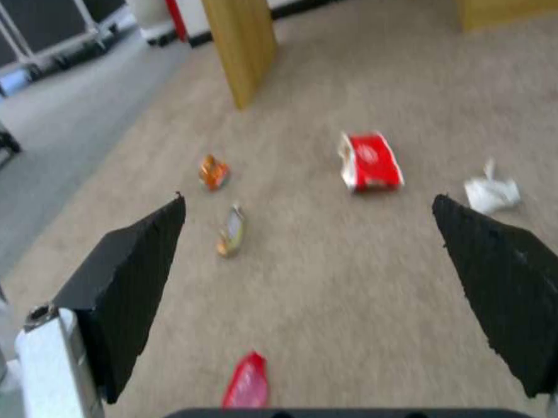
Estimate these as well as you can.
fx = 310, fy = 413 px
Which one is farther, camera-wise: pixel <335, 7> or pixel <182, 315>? Farther: pixel <335, 7>
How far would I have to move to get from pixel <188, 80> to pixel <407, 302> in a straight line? 121.0 cm
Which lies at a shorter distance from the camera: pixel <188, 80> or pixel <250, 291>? pixel <250, 291>
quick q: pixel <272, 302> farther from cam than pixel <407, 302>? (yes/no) Yes.
